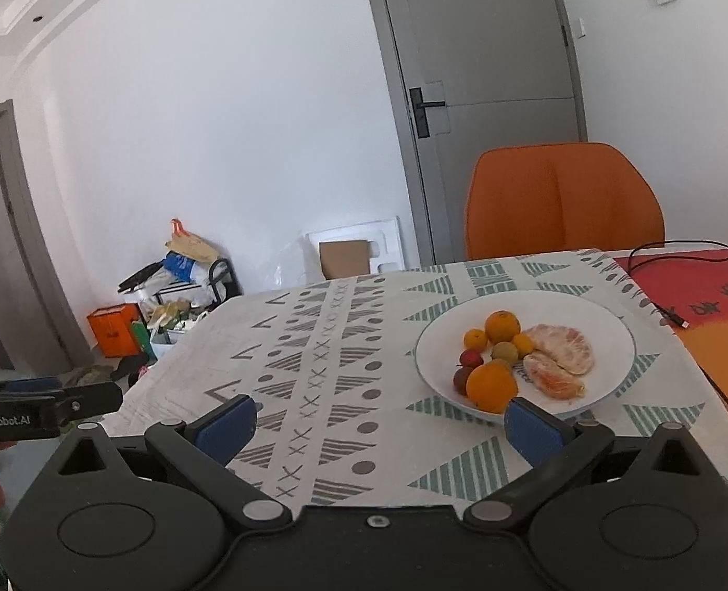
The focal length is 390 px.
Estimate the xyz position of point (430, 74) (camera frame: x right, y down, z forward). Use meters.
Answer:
(0.287, -0.983, 1.505)

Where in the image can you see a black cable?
[701,254]

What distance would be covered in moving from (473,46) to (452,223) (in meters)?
0.849

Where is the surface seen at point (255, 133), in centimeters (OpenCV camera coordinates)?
(-53.0, -79.0, 173.0)

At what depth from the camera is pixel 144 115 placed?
1.741m

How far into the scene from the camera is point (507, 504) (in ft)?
0.183

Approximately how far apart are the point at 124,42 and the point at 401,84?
5.348 ft

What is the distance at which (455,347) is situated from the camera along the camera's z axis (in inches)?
15.06

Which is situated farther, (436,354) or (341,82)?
(341,82)

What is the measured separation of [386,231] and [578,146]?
1.132 m

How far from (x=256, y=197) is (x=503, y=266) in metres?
1.561

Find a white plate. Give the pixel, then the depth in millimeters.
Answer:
[612,332], 315 millimeters

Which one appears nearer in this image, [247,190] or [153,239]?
[247,190]

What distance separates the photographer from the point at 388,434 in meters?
0.315

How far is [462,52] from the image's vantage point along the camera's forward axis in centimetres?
143.6

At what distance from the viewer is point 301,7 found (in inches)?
56.35

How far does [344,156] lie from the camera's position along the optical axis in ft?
5.662

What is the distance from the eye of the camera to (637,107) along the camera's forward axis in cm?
97.1
